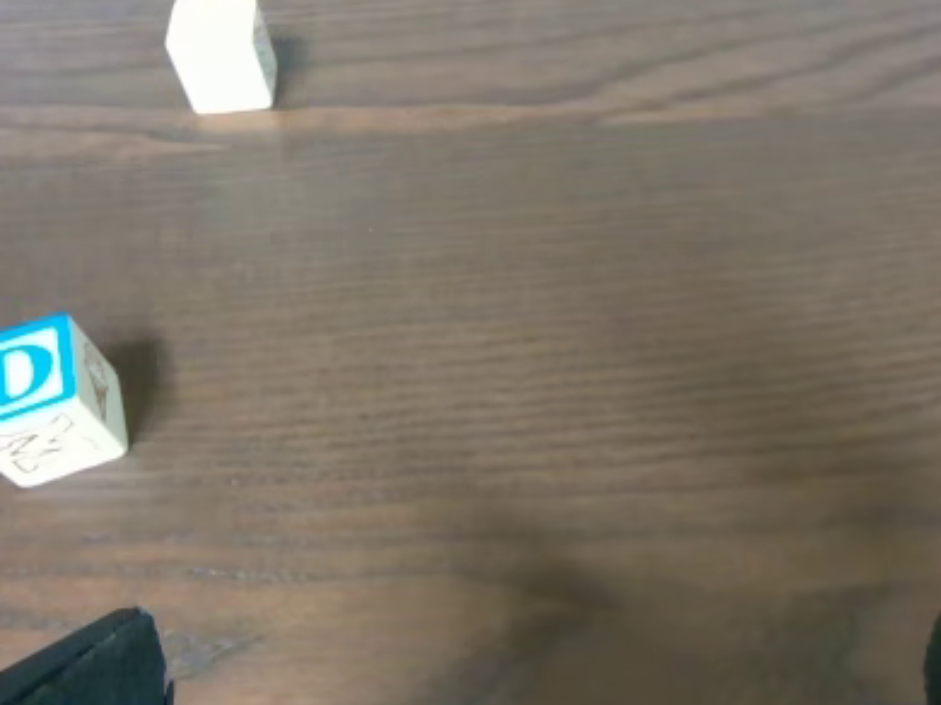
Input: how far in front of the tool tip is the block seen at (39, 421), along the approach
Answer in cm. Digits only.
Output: 10.0
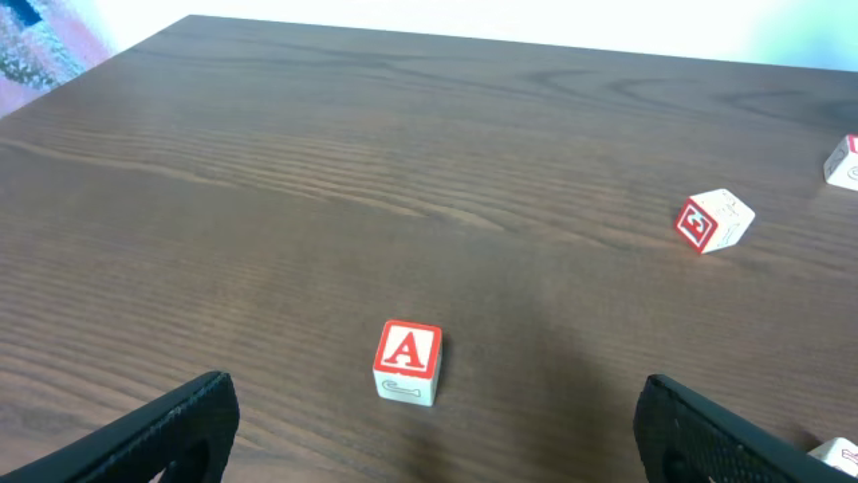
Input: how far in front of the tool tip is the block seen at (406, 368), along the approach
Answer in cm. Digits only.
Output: 9.3
